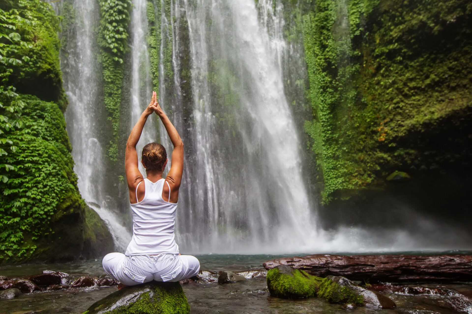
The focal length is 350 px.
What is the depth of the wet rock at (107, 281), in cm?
561.3
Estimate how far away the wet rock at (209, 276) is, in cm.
596.1
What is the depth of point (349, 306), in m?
3.848
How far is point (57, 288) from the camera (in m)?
5.309
